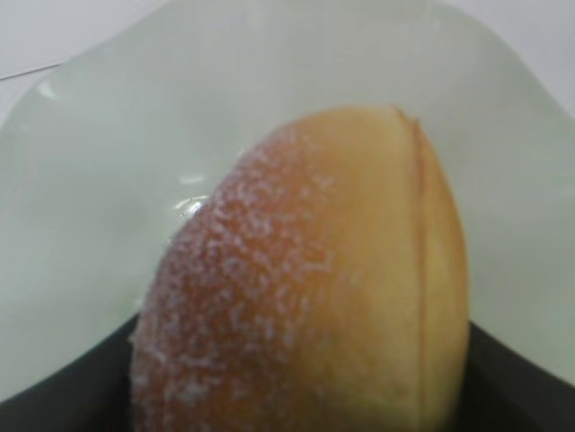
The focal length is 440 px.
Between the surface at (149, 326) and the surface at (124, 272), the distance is 105 millimetres.
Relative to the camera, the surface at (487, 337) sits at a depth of 90 millimetres.
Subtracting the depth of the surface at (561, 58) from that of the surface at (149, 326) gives -105 millimetres.
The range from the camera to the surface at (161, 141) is 166 millimetres.
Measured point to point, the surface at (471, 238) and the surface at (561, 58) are 87 millimetres apart.
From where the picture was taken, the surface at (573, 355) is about 160 millimetres away.
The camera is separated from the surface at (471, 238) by 168 millimetres.
